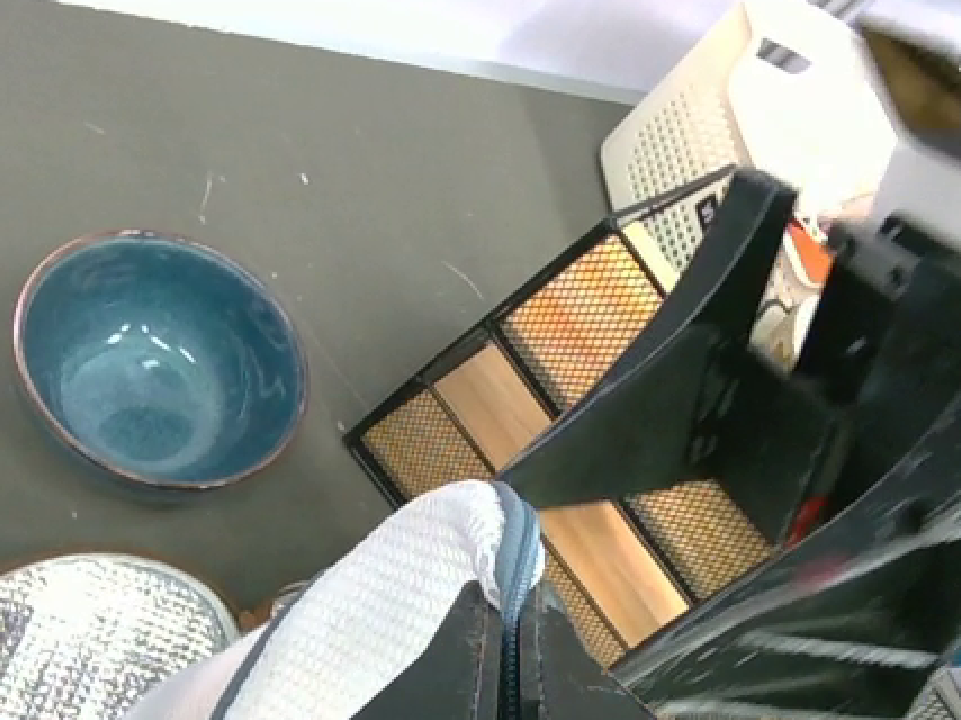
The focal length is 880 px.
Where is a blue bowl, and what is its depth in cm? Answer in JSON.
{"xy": [158, 358], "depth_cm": 47.8}
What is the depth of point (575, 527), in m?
0.48
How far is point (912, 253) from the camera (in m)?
0.22
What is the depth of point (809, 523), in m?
0.26
